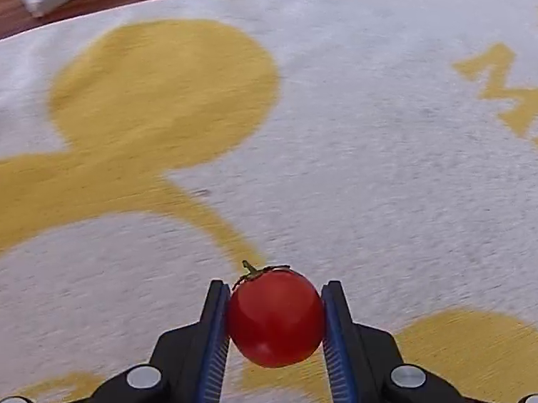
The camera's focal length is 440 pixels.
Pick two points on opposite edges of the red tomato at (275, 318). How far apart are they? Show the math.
Real span ≈ 2.7 cm
Edge pixels: (271, 366), (281, 266)
Span in the image = sqrt((281 - 271)^2 + (366 - 266)^2) = 100 px
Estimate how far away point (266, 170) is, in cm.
23.6
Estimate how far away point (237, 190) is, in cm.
22.9
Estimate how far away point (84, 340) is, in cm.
18.2
